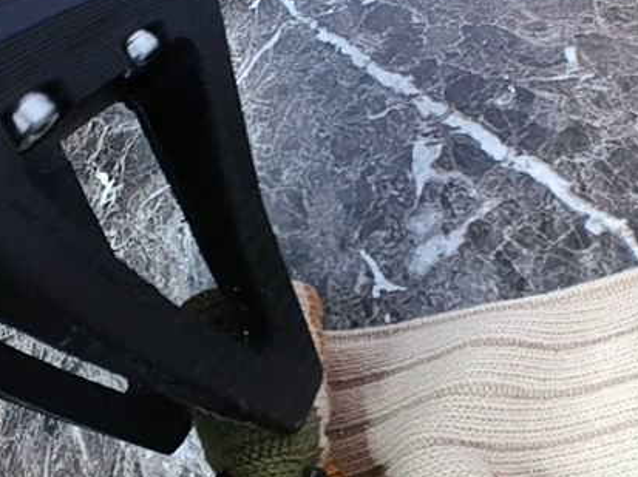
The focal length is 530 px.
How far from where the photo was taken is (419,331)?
0.382 feet

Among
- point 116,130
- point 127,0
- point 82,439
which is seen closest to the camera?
point 127,0

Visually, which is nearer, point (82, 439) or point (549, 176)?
point (549, 176)

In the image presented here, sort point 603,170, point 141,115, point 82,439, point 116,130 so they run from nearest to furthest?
point 141,115
point 603,170
point 82,439
point 116,130

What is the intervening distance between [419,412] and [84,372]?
0.114 meters

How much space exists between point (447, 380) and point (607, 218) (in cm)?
5.2

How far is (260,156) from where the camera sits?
176 millimetres

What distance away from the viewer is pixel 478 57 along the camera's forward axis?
0.155 m

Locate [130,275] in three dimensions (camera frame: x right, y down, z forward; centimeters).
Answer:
(-2.2, 0.5, 6.0)

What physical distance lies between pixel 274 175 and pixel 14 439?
0.131 metres

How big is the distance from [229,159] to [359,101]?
0.098 meters

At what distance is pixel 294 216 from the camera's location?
0.154m

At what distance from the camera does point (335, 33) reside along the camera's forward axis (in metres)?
0.197

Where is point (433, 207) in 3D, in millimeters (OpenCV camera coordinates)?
(29, -8, 133)

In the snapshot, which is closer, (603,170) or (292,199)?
(603,170)

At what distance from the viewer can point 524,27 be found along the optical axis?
0.153m

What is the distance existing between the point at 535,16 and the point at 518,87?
0.034 meters

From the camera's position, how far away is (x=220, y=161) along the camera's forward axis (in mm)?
79

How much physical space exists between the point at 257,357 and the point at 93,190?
170 millimetres

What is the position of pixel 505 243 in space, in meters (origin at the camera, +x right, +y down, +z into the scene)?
(0.044, 0.001, 0.119)

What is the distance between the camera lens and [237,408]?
0.076 metres

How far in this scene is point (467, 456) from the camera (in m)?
0.086

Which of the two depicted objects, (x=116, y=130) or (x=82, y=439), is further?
(x=116, y=130)
